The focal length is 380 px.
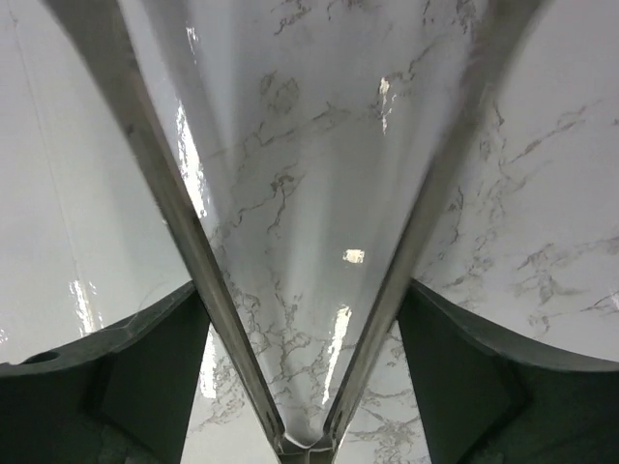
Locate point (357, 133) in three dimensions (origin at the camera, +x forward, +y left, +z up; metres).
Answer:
(0.124, -0.016, 0.032)

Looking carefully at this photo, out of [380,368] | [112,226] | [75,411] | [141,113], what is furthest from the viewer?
[380,368]

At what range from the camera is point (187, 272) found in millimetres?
154

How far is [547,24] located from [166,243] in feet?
0.475

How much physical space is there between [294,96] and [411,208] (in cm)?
5.6

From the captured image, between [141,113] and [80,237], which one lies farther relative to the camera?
[80,237]

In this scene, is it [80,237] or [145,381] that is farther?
[80,237]

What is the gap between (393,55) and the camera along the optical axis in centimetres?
11.2

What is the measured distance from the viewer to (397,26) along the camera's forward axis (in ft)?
0.355

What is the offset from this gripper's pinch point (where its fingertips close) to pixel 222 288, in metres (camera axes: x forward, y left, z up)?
(0.008, 0.033, -0.002)

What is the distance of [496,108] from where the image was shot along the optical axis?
4.64 inches

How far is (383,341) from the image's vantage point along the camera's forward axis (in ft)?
0.551

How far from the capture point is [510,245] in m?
0.141

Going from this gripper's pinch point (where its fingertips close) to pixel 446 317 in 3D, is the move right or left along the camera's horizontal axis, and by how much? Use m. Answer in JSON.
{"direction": "right", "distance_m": 0.039}

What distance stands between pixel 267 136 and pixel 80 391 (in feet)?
0.293

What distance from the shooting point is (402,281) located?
5.97 inches

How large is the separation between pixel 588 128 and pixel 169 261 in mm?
155

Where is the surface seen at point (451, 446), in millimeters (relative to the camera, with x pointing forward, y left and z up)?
(94, -36, -54)

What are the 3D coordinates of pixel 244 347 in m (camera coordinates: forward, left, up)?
(0.173, 0.029, -0.052)

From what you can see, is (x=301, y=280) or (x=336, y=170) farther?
(x=301, y=280)

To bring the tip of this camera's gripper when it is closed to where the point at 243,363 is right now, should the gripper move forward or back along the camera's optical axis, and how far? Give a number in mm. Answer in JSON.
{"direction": "forward", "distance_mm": 29}

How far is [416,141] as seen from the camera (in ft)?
0.407

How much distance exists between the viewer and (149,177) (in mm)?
135

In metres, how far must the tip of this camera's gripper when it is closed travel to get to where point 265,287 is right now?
0.017

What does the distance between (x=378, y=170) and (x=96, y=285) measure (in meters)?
0.126

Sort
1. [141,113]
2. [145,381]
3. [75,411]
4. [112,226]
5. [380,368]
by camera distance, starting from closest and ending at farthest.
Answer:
[75,411]
[145,381]
[141,113]
[112,226]
[380,368]

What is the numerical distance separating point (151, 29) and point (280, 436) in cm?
19.8
